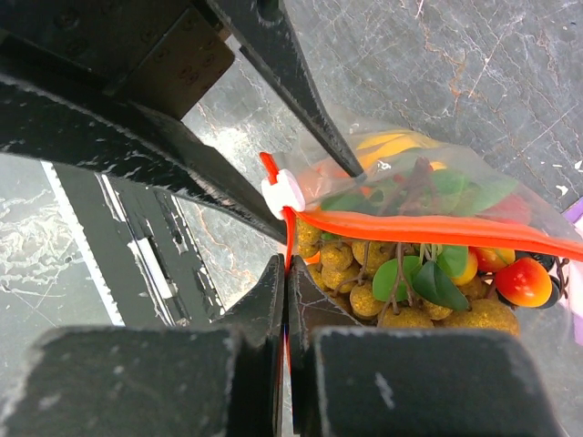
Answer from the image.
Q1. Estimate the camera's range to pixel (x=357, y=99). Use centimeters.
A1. Approx. 34.1 centimeters.

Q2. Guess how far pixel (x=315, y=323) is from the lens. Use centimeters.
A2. Approx. 7.9 centimeters.

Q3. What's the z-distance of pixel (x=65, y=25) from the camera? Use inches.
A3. Approx. 3.2 inches.

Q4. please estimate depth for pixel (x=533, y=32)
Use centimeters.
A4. Approx. 31.6 centimeters.

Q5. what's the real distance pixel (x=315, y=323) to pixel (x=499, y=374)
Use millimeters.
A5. Approx. 51 millimeters.

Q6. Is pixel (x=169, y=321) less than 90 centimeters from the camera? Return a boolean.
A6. True

